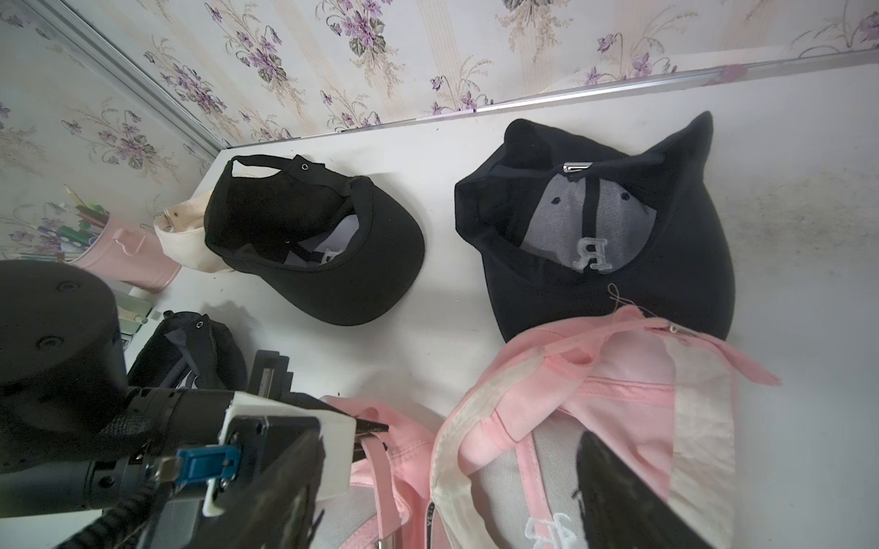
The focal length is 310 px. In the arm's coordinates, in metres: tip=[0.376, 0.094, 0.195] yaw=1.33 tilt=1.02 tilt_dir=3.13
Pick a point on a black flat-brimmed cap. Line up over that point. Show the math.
Black flat-brimmed cap: pixel (342, 281)
Where the gripper would land: (518, 456)
Gap right in the picture: about -0.179 m
Gap up in the picture: about 0.160 m
Picture right, in the arm's axes = (cos(yaw), sin(yaw)) = (cos(1.33), sin(1.33)) = (0.238, 0.971)
Picture up, in the arm's axes = (-sin(yaw), cos(yaw)) = (-0.971, 0.238)
Move = gap right * picture right + gap up * picture up = -0.179 * (0.238, 0.971) + 0.160 * (-0.971, 0.238) = (-0.198, -0.136) m
New position = tip + move = (0.376, 0.094) + (-0.198, -0.136) = (0.178, -0.042) m
Length of the move = sqrt((-0.198)^2 + (-0.136)^2) = 0.240 m
Lined up before the move (within 0.02 m)? 0.240 >= 0.02, so no
